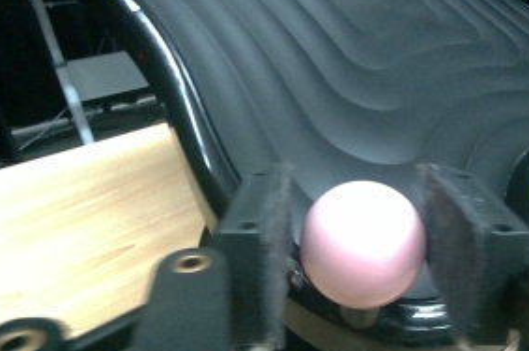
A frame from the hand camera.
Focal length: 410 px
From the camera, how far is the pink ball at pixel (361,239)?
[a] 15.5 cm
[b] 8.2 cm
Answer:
b
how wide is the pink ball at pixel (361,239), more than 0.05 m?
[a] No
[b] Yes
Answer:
a
